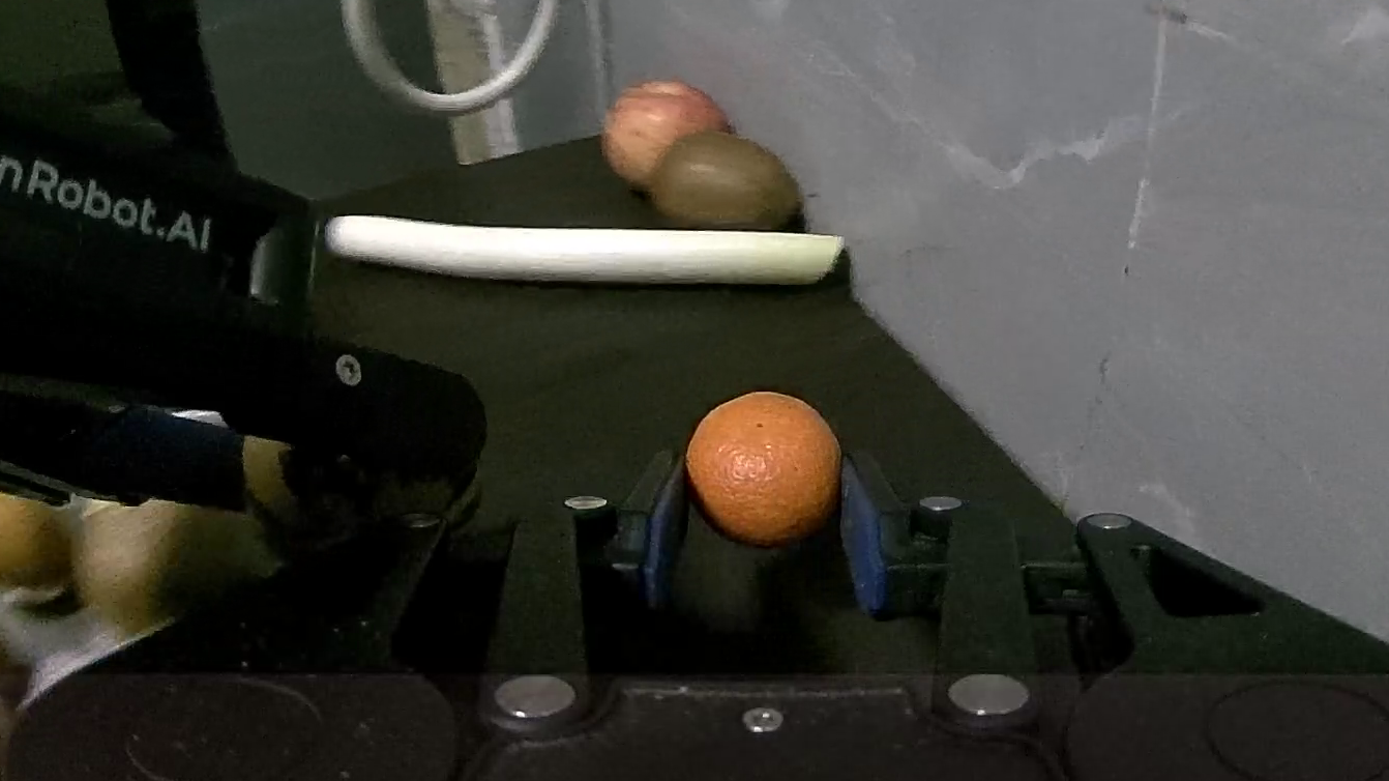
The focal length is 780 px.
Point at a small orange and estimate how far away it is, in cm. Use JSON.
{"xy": [763, 462], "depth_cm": 14.0}
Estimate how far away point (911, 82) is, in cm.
24.2
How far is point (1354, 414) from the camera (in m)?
0.119
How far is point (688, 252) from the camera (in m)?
0.311
